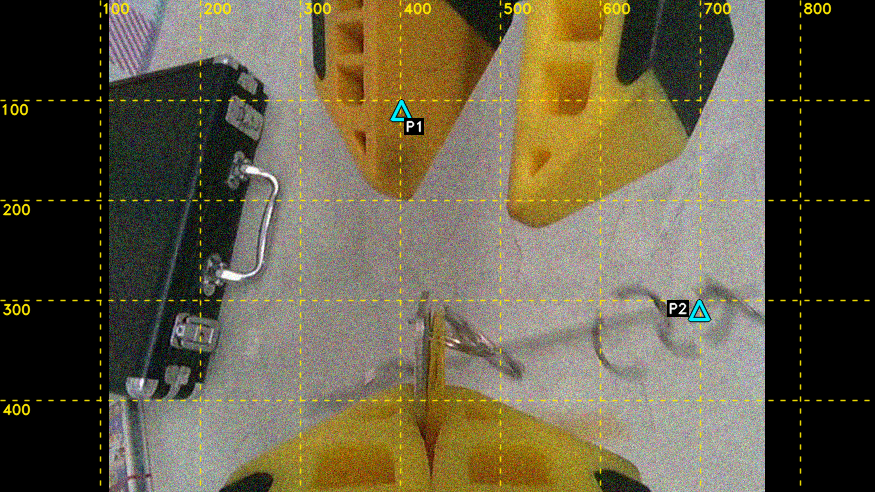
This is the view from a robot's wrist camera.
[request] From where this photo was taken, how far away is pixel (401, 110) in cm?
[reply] Around 13.2 centimeters.
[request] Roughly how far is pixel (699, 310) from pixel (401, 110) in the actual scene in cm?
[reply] Approximately 24.2 centimeters.
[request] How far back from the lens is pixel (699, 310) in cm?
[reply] 29.7 centimeters or so.
